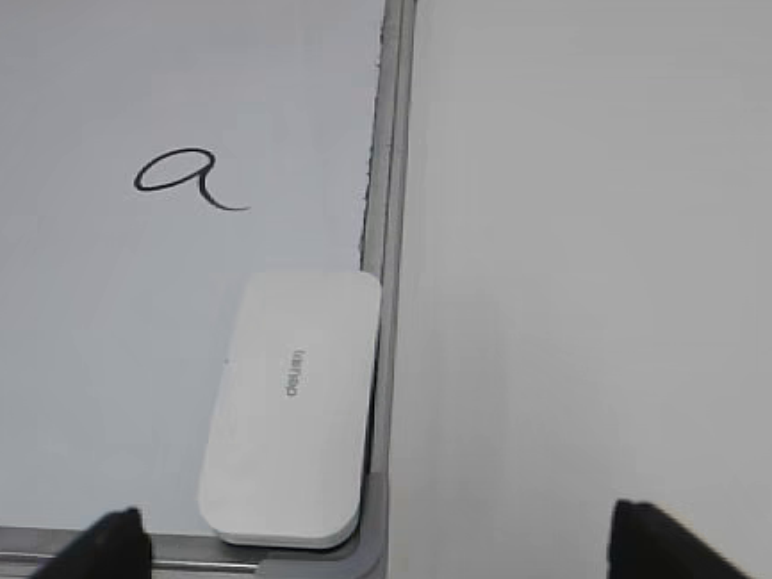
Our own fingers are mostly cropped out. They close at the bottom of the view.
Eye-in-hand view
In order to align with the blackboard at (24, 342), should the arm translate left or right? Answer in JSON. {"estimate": "left"}
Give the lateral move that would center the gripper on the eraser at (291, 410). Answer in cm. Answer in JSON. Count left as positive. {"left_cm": 3.0}
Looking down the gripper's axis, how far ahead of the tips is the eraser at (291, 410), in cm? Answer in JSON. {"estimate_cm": 21.2}
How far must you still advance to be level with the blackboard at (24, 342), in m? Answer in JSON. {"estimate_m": 0.283}
